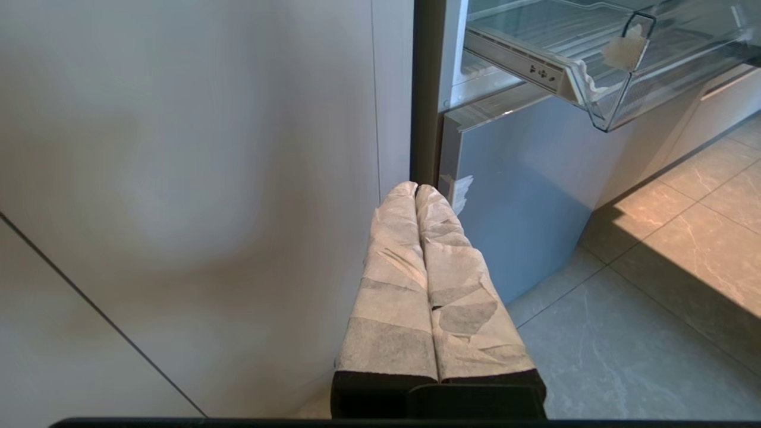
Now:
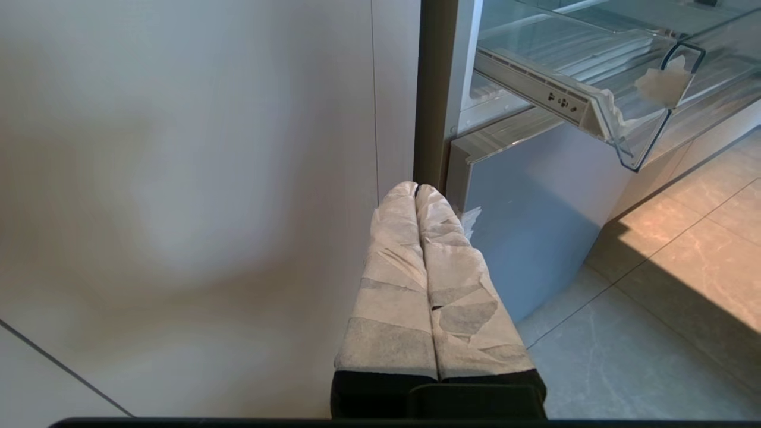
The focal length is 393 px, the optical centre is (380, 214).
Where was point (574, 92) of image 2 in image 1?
[551, 63]
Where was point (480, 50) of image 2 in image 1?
[469, 29]
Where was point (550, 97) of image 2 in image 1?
[532, 69]
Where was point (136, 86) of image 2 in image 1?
[170, 53]
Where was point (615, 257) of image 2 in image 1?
[609, 240]
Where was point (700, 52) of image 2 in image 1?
[652, 20]
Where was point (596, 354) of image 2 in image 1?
[589, 330]
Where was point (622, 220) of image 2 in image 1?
[616, 205]
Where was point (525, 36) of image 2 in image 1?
[512, 18]
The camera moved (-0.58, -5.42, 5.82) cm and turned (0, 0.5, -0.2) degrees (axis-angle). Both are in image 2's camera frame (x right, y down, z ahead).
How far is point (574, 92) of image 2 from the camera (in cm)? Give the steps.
Match in image 1: (551, 63)
Lens distortion: small
Corrected for the turn = (551, 63) rotated by (0, -0.5, 0.2) degrees = (547, 64)
Shift in y = 64 − 92 = -28 px
Pixels from centre = 64 − 214 = -150 px
Depth = (focal length × move down − pixels from centre × move ahead) ÷ shift = (393 × (-5.42) − (-150) × 5.82) ÷ (-28) = (-2130.06 − (-873)) ÷ (-28) = -1257.06 ÷ (-28) = 44.9 cm
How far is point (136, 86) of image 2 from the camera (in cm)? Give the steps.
Match in image 1: (170, 53)
Lens distortion: small
Corrected for the turn = (170, 53) rotated by (0, -0.5, 0.2) degrees = (166, 51)
Shift in y = 51 − 86 = -35 px
Pixels from centre = 51 − 214 = -163 px
Depth = (focal length × move down − pixels from centre × move ahead) ÷ shift = (393 × (-5.42) − (-163) × 5.82) ÷ (-35) = (-2130.06 − (-948.66)) ÷ (-35) = -1181.4 ÷ (-35) = 33.8 cm
